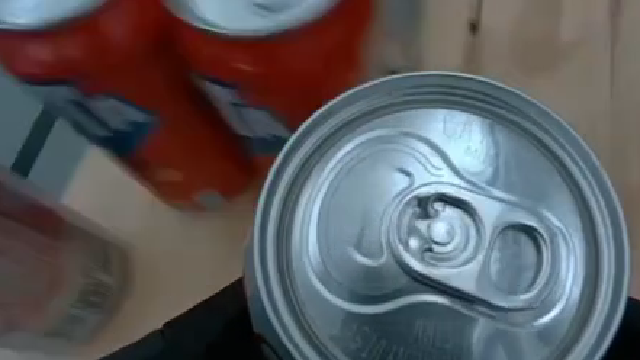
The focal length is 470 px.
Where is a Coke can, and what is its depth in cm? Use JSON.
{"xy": [273, 5], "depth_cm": 13.6}
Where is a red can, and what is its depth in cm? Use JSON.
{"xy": [67, 6], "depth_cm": 13.7}
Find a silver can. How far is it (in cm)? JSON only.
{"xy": [437, 262], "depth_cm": 7.2}
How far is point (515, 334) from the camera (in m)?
0.07
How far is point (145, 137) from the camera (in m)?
0.18
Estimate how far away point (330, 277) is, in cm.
7.3
